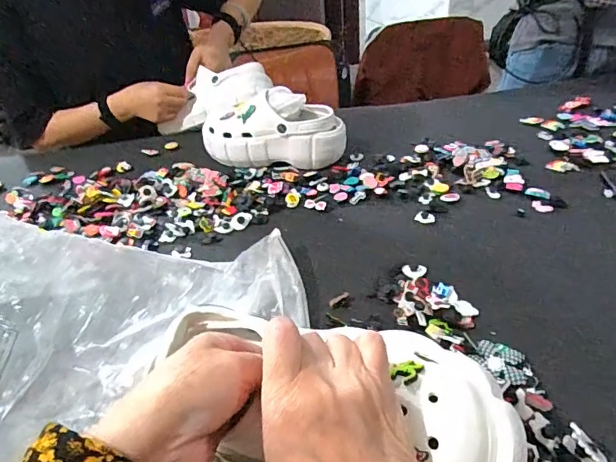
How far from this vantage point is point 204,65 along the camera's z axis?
3.177ft

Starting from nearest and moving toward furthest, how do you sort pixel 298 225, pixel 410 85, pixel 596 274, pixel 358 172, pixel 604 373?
pixel 604 373, pixel 596 274, pixel 298 225, pixel 358 172, pixel 410 85

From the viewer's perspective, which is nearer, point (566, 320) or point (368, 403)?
point (368, 403)

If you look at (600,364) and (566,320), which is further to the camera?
(566,320)

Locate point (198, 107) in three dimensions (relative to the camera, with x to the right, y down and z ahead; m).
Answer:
(-0.228, -0.257, 0.960)

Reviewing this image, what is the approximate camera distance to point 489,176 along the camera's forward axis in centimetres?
72.2

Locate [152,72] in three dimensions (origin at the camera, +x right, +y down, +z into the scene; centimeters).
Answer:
(-35.5, -36.3, 105.4)

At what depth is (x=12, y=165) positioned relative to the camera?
1.028 metres

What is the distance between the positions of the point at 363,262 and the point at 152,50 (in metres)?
0.757

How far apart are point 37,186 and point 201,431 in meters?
0.733

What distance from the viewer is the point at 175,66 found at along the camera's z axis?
1.076 meters

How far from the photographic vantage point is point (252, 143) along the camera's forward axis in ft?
2.595

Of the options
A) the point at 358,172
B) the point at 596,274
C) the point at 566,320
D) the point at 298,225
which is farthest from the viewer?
the point at 358,172

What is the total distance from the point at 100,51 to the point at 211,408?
98.5cm

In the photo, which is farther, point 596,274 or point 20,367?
point 596,274

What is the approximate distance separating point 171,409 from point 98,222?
20.47 inches

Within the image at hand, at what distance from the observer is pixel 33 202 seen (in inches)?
28.74

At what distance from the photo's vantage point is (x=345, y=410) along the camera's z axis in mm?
233

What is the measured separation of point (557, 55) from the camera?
1095mm

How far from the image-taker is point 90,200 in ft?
2.299

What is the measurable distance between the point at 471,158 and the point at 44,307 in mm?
655

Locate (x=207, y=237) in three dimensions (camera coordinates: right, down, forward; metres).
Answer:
(-0.141, 0.009, 0.647)

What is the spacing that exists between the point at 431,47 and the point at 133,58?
123.4cm
